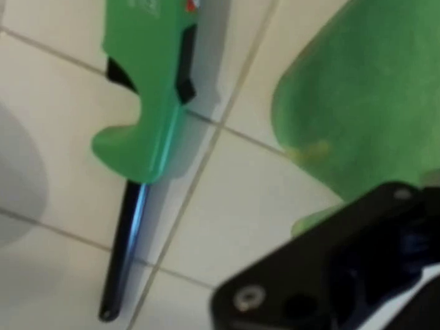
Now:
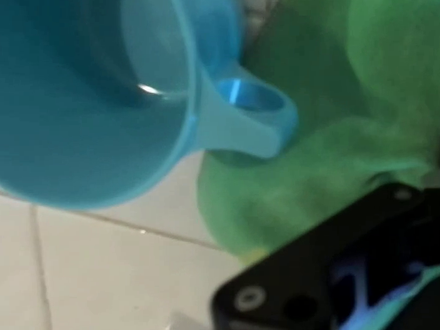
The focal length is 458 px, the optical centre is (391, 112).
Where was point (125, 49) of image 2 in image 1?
out of view
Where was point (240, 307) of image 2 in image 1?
on the gripper
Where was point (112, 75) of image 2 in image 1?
out of view
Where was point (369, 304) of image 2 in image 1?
on the gripper
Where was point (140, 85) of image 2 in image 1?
out of view
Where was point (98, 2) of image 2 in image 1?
out of view
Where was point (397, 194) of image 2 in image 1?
on the gripper
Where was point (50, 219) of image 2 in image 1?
out of view
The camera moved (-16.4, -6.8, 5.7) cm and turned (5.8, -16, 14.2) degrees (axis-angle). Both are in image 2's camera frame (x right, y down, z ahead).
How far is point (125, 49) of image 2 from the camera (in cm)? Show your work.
Match in image 1: out of view, so can't triangulate
Depth ≈ 18.5 cm
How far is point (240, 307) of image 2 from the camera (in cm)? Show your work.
Match in image 1: it moves with the camera, so can't triangulate
Depth ≈ 8.3 cm
